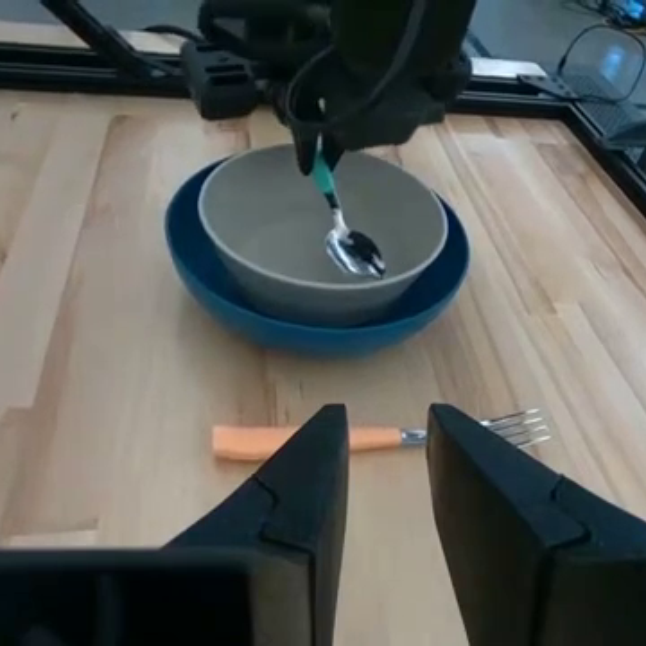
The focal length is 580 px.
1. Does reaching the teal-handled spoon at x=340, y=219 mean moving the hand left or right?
left
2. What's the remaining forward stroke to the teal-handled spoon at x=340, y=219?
0.340 m
